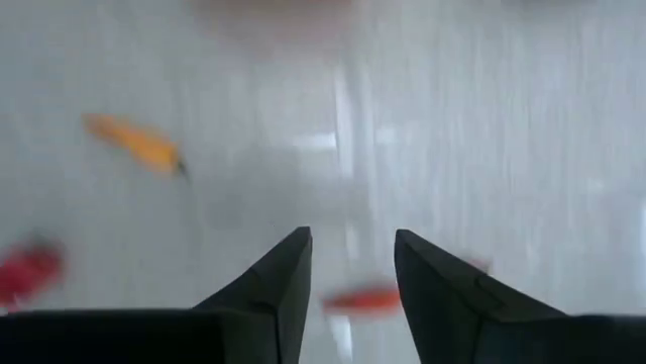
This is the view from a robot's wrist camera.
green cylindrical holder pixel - Green cylindrical holder not visible
